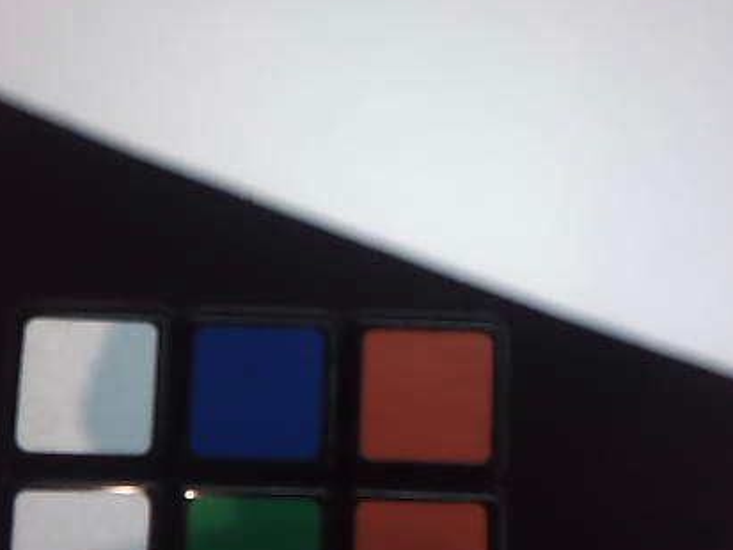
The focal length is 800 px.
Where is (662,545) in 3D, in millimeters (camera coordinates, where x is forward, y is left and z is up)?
(240, -88, -80)

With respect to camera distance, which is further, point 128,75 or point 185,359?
point 128,75

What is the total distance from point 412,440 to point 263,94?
9.33 inches

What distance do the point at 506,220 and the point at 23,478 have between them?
216 millimetres

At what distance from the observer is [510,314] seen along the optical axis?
270mm

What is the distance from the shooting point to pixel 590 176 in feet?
0.941

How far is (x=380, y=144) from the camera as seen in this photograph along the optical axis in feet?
0.981

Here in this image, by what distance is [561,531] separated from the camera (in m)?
0.243

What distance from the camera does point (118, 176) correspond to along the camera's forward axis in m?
0.302

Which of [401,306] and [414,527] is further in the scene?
[401,306]

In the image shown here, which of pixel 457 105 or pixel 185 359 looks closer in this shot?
pixel 185 359

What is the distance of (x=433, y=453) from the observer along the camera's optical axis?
96 millimetres

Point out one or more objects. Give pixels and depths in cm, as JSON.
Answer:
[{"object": "cube", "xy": [254, 517], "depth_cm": 9.3}]

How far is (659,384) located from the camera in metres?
0.257

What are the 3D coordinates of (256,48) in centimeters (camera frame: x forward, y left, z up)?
(31.9, 4.3, 8.8)

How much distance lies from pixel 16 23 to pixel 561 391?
0.260m

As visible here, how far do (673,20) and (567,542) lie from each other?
0.192m

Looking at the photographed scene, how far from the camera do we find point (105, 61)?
1.060ft
